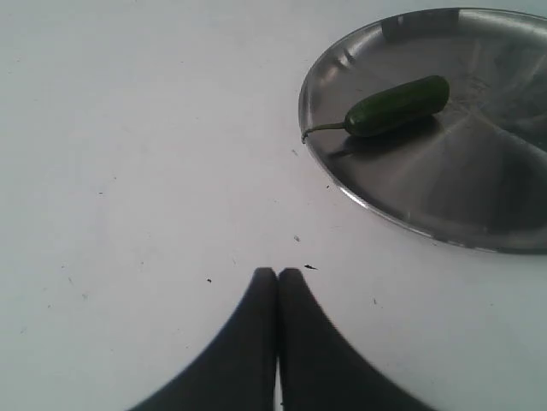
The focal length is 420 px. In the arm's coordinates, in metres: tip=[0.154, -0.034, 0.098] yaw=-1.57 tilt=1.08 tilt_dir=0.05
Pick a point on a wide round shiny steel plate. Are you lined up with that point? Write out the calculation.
Wide round shiny steel plate: pixel (458, 175)
Going straight down, the gripper lands at: (292, 399)
Gap right in the picture ≈ 0.111 m
Gap up in the picture ≈ 0.130 m
Picture right, in the arm's axes = (cos(yaw), sin(yaw)) = (cos(-1.57), sin(-1.57)) = (0.001, -1.000)
Picture up, in the arm's axes = (-sin(yaw), cos(yaw)) = (1.000, 0.001)
Move = gap right · picture right + gap up · picture up = 0.111 · (0.001, -1.000) + 0.130 · (1.000, 0.001) = (0.130, -0.111) m
Goal = tip + move = (0.154, -0.034) + (0.130, -0.111) = (0.284, -0.145) m
Length of the move = √(0.130² + (-0.111)²) = 0.171 m
Lined up (within 0.02 m)? 0.171 ≥ 0.02, so no
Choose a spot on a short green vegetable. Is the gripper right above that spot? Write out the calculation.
Short green vegetable: pixel (408, 102)
Going straight down, the gripper lands at: (292, 399)
Gap right in the picture ≈ 0.087 m
Gap up in the picture ≈ 0.184 m
Picture right, in the arm's axes = (cos(yaw), sin(yaw)) = (cos(-1.57), sin(-1.57)) = (0.001, -1.000)
Picture up, in the arm's axes = (-sin(yaw), cos(yaw)) = (1.000, 0.001)
Move = gap right · picture right + gap up · picture up = 0.087 · (0.001, -1.000) + 0.184 · (1.000, 0.001) = (0.184, -0.087) m
Goal = tip + move = (0.154, -0.034) + (0.184, -0.087) = (0.338, -0.121) m
Length of the move = √(0.184² + (-0.087)²) = 0.204 m
Lined up (within 0.02 m)? 0.204 ≥ 0.02, so no
